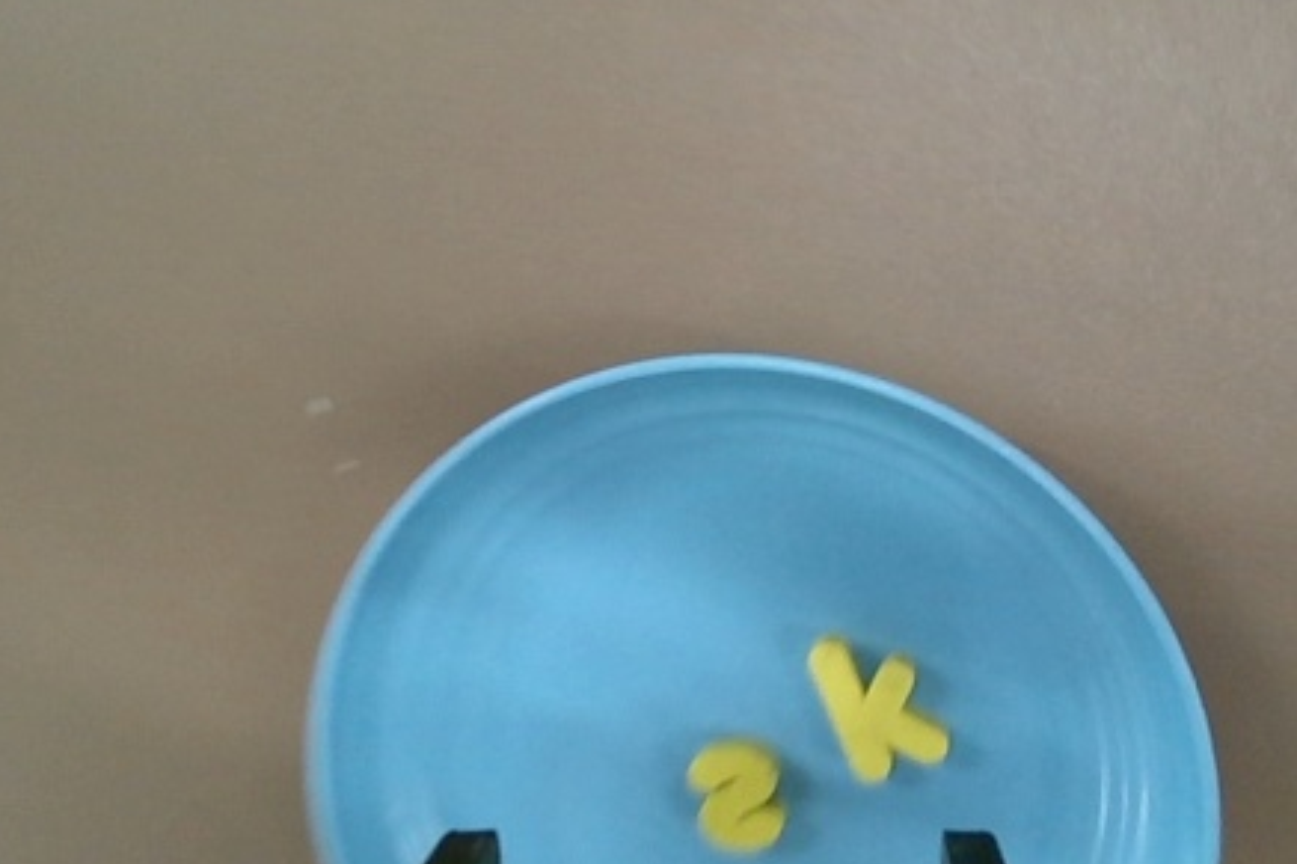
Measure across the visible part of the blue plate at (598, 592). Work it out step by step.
True size ≈ 19.4 cm
Opposite edges: (310, 752), (1209, 752)
Apparent size = 1209 − 310 = 899 px
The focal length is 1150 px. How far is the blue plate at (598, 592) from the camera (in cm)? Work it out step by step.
Depth = focal length × true size / apparent size = 1150 × 19.4 / 899 = 24.8 cm
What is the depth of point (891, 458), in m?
0.24
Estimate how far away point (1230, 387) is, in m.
0.24
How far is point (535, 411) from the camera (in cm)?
23.9
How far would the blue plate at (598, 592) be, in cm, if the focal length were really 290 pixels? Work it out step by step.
Depth = focal length × true size / apparent size = 290 × 19.4 / 899 = 6.3 cm
